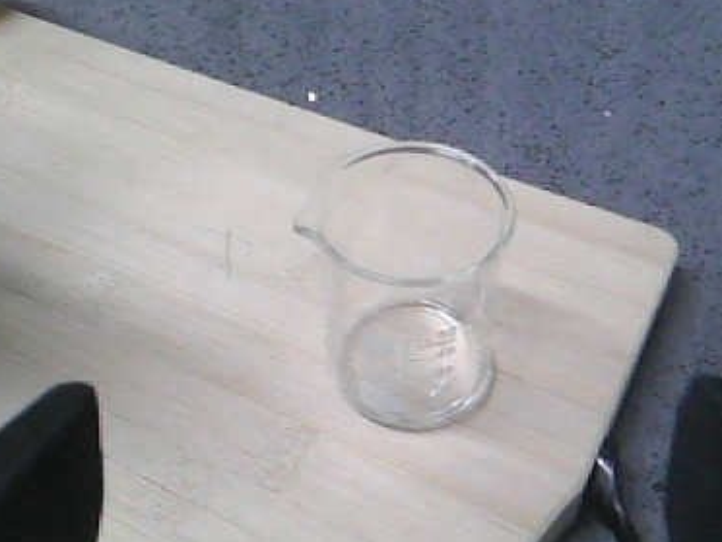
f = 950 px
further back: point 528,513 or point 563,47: point 563,47
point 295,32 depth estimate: 41.8 centimetres
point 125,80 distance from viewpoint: 36.3 centimetres
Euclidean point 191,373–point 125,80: 14.4 centimetres
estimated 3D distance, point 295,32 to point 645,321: 21.7 centimetres
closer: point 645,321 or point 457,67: point 645,321
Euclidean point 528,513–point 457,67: 21.8 centimetres
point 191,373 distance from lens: 26.9 centimetres
